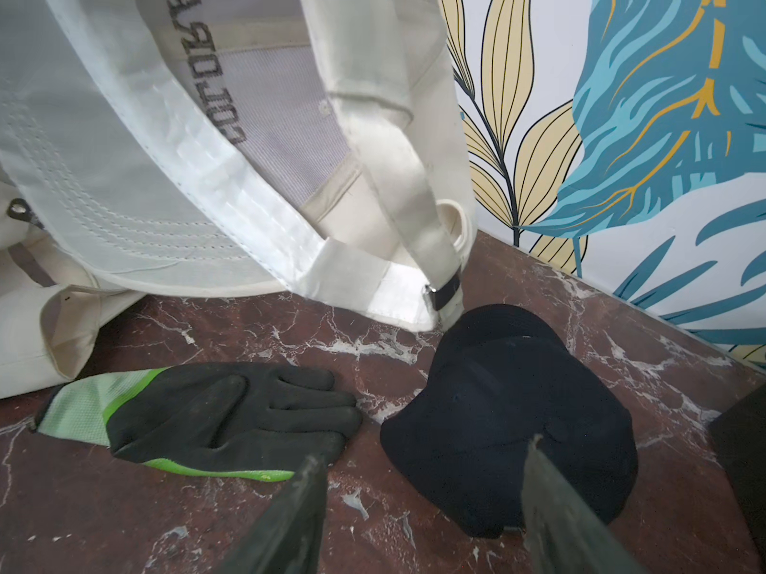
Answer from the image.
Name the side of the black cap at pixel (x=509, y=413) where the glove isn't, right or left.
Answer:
right
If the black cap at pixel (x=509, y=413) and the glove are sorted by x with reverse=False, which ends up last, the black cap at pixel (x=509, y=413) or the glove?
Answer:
the black cap
